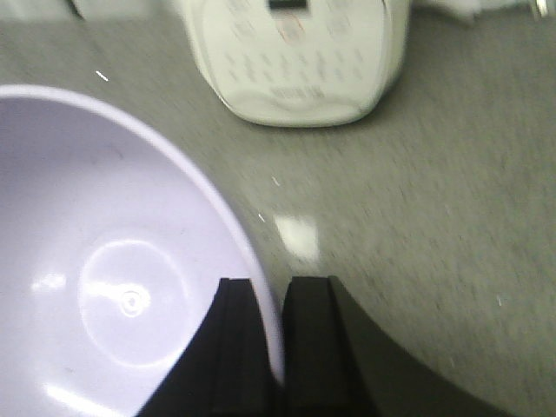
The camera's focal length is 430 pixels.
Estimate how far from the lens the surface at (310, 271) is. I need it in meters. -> 0.366m
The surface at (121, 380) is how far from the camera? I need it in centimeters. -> 15.9cm
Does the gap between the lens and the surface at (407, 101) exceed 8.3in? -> Yes
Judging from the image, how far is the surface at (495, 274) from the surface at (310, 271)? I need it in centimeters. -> 15.0cm
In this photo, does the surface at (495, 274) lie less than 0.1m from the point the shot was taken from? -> No
